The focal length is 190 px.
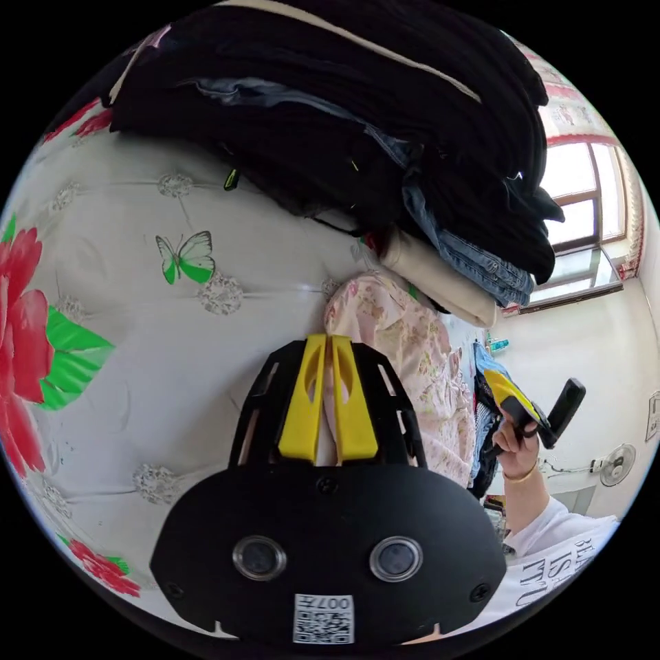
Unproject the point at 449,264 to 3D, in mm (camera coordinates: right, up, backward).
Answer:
(192, 114, -267)

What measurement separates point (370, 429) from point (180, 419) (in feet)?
0.36

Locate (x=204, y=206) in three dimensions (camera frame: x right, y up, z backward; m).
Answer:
(-0.103, 0.103, -0.116)

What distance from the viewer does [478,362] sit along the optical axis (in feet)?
2.73

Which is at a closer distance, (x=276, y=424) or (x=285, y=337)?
(x=276, y=424)

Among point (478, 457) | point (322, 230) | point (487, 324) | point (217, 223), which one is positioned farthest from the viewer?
point (478, 457)

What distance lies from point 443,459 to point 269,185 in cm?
53.8

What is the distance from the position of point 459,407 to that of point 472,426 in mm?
223

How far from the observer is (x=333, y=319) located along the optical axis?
0.18 m

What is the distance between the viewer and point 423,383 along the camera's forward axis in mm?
313

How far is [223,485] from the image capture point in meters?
0.04

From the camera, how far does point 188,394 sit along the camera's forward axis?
0.314ft

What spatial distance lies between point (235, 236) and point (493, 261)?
1.134ft

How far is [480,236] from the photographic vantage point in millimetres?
209

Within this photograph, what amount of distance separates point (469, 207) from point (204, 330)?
30.9 centimetres

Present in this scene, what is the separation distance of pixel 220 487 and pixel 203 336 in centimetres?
9.5

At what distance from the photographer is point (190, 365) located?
0.10 meters

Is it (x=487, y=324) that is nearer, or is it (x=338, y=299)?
(x=338, y=299)

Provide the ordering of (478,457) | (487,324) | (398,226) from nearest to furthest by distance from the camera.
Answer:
(398,226) < (487,324) < (478,457)

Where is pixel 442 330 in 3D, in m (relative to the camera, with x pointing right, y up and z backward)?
(0.250, 0.010, -0.394)

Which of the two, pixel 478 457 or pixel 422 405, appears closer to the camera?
pixel 422 405

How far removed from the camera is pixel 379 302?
23.2 cm

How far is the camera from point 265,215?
156 mm
